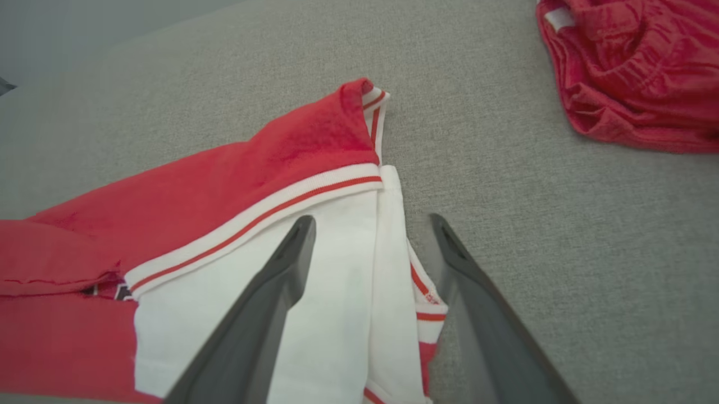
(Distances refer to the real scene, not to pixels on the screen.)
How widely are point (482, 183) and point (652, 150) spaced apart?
3.78 inches

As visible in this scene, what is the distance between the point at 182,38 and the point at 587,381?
1.486 feet

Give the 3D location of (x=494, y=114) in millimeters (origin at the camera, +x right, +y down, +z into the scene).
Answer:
(87, -56, 176)

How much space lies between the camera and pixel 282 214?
0.16m

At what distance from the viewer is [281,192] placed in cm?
16.4

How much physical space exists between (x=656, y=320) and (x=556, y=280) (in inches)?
1.84

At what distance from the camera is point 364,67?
21.6cm

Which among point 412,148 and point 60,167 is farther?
point 60,167

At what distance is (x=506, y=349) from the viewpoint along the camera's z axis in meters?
0.06

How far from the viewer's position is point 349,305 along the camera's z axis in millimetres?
139

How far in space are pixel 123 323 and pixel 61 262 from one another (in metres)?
0.07

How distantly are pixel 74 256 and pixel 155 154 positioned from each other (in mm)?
93

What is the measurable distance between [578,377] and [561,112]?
5.73 inches

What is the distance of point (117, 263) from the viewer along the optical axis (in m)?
0.17

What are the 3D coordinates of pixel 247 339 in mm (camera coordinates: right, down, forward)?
(-25, 31, 61)

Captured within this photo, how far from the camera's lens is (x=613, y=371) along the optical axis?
0.12 meters

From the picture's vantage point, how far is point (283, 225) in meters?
0.16

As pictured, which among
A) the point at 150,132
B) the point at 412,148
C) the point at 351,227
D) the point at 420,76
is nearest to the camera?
the point at 351,227

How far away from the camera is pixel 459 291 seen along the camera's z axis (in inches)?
2.98

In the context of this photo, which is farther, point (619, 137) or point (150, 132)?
point (150, 132)

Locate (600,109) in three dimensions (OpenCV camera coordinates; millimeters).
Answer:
(131, -50, 144)

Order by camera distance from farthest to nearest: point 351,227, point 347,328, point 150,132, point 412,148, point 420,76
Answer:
point 150,132, point 420,76, point 412,148, point 351,227, point 347,328
